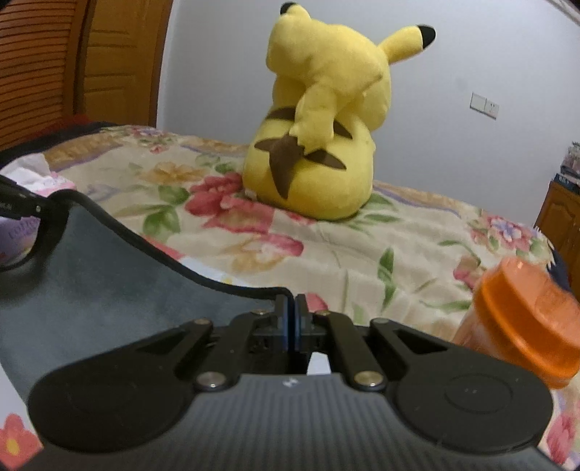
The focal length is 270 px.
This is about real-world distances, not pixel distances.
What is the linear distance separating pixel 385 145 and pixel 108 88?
1.56m

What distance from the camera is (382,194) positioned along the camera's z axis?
0.59 meters

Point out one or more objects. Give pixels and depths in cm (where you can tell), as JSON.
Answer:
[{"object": "towel", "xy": [108, 275], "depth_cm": 17.8}, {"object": "orange-lidded jar", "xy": [526, 319]}]

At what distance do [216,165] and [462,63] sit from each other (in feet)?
4.20

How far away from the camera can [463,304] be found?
0.30 metres

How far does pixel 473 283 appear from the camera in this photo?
0.35 m

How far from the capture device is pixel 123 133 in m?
0.65

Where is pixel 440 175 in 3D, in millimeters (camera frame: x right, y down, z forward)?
(782, -329, 1226)

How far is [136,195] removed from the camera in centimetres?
41.0

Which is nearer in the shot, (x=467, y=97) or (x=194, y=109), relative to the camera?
(x=467, y=97)

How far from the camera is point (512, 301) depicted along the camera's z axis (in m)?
0.08

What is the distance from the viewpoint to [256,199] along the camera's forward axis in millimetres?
452

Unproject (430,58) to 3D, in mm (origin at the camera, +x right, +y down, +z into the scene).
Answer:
(684, -886, 967)

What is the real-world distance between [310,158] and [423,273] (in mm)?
237

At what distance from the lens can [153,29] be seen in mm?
1122

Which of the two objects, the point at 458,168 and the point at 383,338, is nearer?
the point at 383,338

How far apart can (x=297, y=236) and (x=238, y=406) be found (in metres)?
0.35

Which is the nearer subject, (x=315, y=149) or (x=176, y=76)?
(x=315, y=149)
